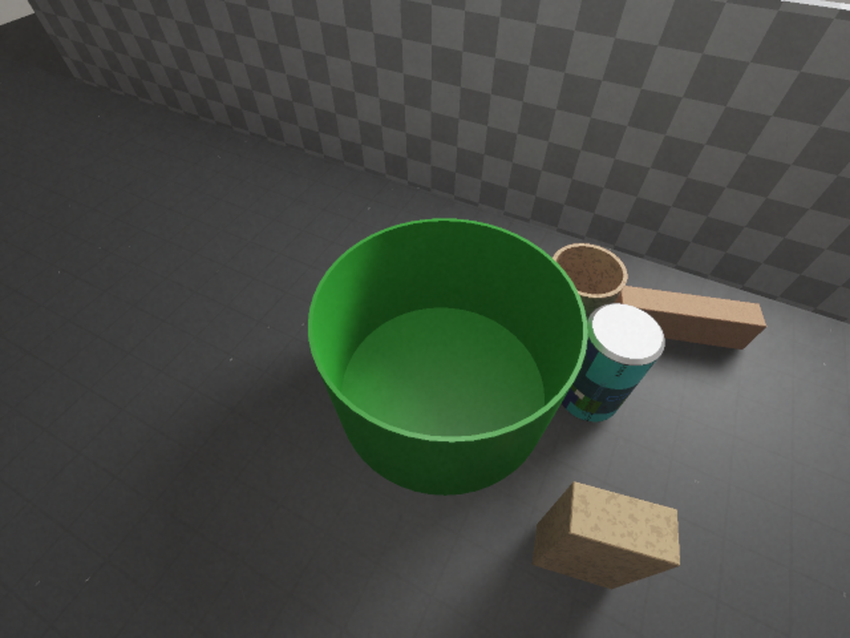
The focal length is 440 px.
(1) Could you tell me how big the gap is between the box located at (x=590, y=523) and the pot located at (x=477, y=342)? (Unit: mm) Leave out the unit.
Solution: 46
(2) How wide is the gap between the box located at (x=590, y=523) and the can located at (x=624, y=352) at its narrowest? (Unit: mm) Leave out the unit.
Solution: 113
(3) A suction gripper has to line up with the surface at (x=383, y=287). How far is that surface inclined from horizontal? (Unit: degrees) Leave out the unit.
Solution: 89
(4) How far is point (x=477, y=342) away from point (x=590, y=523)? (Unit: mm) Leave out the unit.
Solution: 261
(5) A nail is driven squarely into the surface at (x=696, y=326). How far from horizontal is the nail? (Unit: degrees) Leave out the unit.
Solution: 0
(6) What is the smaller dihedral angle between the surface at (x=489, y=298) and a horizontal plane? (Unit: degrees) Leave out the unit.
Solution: 89
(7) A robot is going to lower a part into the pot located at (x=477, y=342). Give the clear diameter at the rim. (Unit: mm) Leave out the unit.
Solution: 227
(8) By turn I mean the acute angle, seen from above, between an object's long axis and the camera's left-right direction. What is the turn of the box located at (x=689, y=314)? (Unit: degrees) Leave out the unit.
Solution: 11
